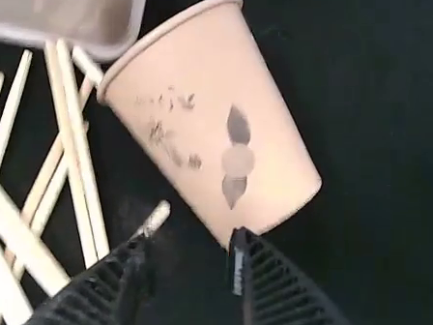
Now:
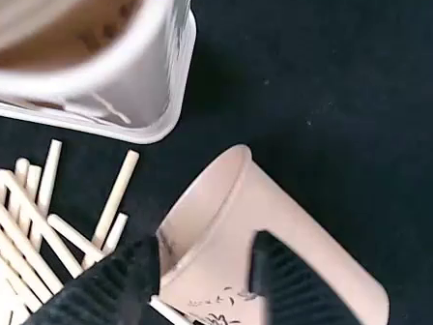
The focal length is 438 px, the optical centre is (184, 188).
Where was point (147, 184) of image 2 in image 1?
hidden
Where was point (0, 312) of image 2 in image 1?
out of view
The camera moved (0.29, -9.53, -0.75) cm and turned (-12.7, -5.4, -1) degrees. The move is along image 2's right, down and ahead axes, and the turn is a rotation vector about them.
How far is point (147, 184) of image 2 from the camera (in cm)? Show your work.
Same point in image 1: hidden, so can't triangulate
Depth ≈ 21.8 cm
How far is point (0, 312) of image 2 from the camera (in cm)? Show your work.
Same point in image 1: out of view, so can't triangulate
Depth ≈ 22.2 cm
